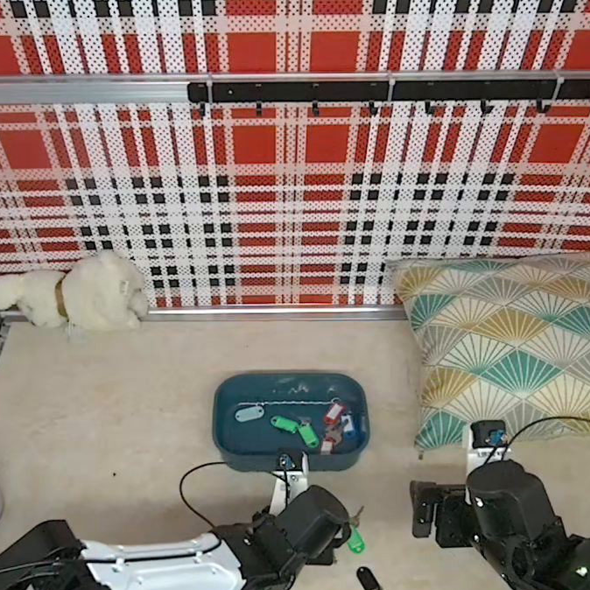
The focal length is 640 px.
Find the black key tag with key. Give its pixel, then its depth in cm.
(368, 582), 90.2 cm
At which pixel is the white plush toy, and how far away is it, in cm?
(101, 293), 112.9 cm
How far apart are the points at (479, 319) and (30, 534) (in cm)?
75.6
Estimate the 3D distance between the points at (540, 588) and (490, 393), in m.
0.417
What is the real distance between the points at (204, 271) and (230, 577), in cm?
74.7
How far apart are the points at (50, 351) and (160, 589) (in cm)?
77.2
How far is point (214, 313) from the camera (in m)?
1.327
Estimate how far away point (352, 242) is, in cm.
118.6
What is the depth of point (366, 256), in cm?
121.6
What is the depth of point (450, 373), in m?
0.978
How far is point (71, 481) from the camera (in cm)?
100.4
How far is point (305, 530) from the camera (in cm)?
66.8
